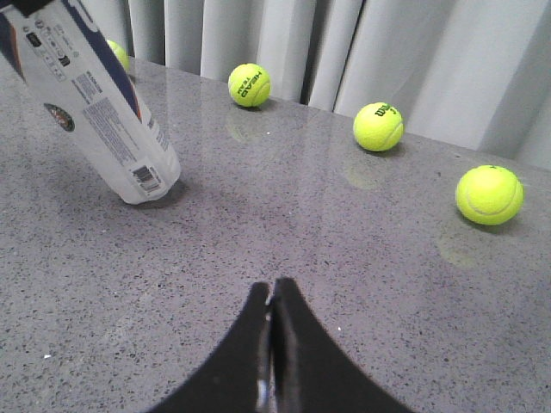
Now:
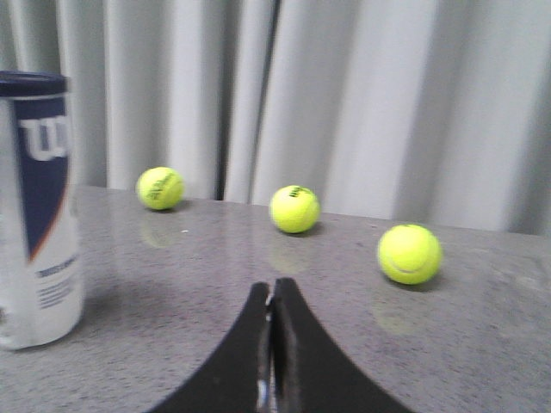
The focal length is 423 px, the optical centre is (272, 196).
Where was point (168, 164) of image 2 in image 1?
[257, 61]
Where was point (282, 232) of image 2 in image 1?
[362, 149]
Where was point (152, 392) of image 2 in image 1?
[236, 278]
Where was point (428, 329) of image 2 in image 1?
[489, 271]
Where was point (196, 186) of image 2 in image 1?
[283, 86]
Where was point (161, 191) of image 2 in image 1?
[249, 89]
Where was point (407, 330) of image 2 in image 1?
[469, 269]
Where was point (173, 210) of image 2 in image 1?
[259, 109]
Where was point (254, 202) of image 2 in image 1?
[338, 112]
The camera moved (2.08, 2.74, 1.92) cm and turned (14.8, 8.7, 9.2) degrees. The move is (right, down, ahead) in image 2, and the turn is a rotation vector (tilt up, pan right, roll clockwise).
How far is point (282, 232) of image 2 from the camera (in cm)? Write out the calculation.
In image 1: (362, 149)
Lens distortion: small
Corrected for the turn = (362, 149) rotated by (-14.8, -8.7, -9.2) degrees = (297, 250)
Disparity in y = 250 - 232 = 18 px
Pixels from centre = 250 - 196 = 54 px
Depth = (focal length * move down - pixels from centre * move ahead) / disparity = (423 * 2.74 - 54 * 1.92) / 18 = (1159.02 - 103.68) / 18 = 1055.34 / 18 = 58.6 cm
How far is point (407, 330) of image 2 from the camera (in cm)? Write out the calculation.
In image 1: (469, 269)
Lens distortion: small
Corrected for the turn = (469, 269) rotated by (-14.8, -8.7, -9.2) degrees = (424, 352)
Disparity in y = 352 - 330 = 22 px
Pixels from centre = 352 - 196 = 156 px
Depth = (focal length * move down - pixels from centre * move ahead) / disparity = (423 * 2.74 - 156 * 1.92) / 22 = (1159.02 - 299.52) / 22 = 859.5 / 22 = 39.1 cm
